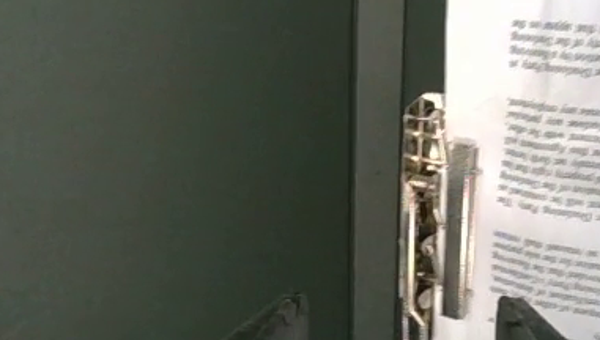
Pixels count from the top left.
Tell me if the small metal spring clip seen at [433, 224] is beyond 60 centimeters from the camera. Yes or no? No
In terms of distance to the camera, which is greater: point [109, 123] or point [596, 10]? Point [109, 123] lies farther out.
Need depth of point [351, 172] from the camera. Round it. Approximately 28 centimeters.
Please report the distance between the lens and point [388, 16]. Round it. It's roughly 26 centimeters from the lens.
